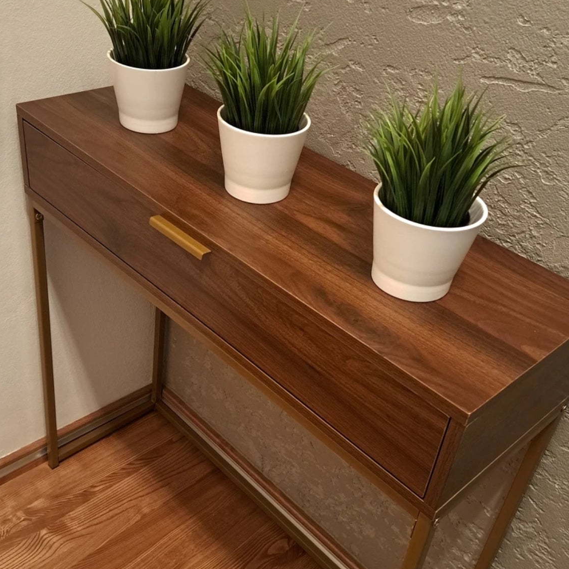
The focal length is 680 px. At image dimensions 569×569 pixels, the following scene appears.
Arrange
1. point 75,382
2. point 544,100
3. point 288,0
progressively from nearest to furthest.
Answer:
point 544,100, point 288,0, point 75,382

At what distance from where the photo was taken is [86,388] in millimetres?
1572

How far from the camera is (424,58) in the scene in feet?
3.05

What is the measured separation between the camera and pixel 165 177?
0.95 metres

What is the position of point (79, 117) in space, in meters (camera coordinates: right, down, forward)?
(-0.33, -0.27, 1.09)

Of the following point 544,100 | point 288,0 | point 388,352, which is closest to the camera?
point 388,352

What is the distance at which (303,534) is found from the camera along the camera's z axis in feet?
4.69

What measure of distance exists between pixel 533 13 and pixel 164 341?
3.69 ft

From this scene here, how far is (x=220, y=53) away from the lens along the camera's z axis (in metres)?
0.92

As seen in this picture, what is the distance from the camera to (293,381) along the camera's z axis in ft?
2.65

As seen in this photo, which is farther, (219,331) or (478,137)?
(219,331)

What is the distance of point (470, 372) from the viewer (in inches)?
27.3

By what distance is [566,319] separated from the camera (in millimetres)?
805

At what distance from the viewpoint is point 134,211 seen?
3.05 ft

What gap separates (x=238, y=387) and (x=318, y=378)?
713 mm

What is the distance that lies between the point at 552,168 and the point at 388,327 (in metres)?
0.32

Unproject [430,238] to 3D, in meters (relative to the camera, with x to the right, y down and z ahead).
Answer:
(0.15, -0.05, 0.72)

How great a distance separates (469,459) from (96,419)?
3.68 ft

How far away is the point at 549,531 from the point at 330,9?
84cm

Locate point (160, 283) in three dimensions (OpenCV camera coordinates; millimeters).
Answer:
(-175, -2, 946)

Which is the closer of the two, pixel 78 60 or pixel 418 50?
pixel 418 50

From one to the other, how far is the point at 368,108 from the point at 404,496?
56 centimetres
